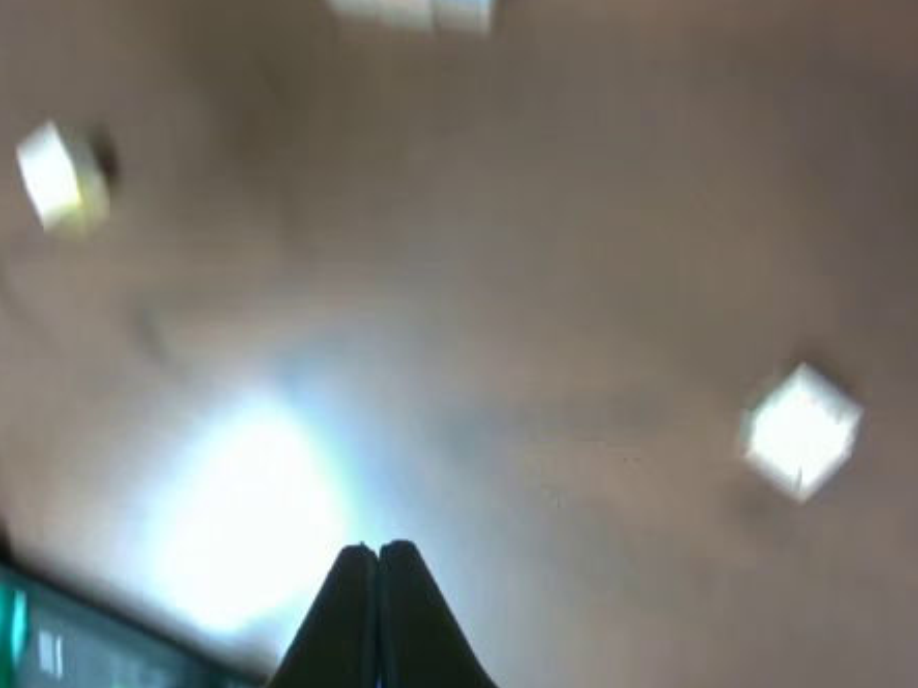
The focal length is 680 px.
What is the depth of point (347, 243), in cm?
35.9
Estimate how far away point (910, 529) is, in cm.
29.3
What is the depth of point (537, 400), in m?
0.334
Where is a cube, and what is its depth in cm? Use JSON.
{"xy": [800, 430], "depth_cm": 27.9}
